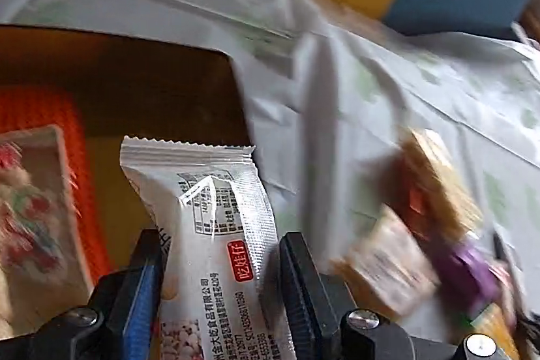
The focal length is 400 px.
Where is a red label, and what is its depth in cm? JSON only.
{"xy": [239, 255], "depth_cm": 10.8}
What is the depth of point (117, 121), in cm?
26.2
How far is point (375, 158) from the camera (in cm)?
32.4
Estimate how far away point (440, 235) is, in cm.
27.9
